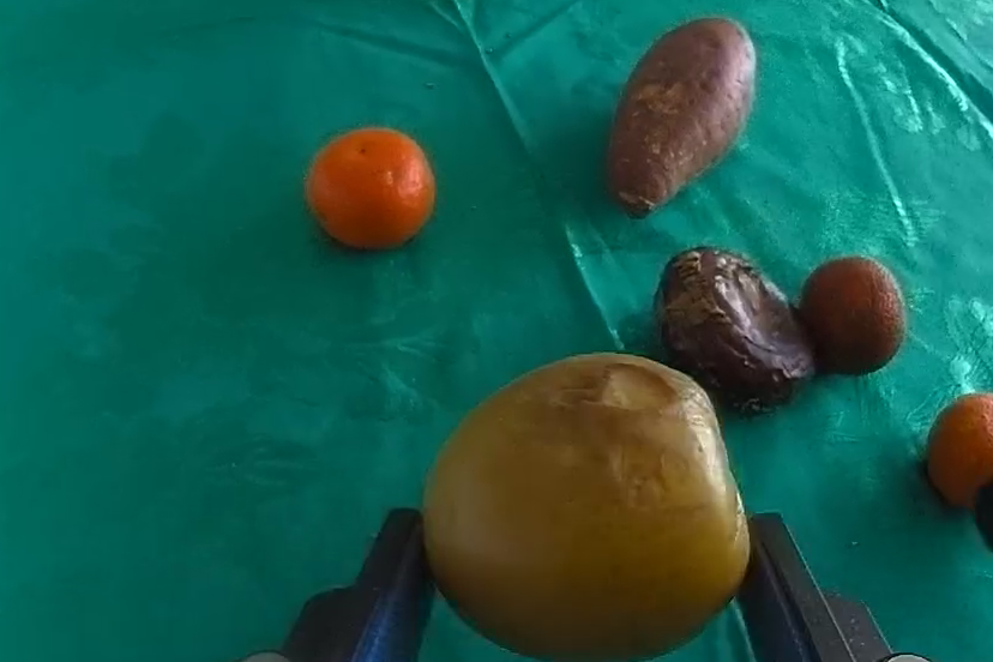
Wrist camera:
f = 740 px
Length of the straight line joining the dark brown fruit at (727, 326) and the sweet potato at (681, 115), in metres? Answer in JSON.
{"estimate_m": 0.073}
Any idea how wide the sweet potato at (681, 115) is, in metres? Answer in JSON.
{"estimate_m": 0.036}
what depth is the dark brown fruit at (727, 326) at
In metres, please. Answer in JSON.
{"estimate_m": 0.167}
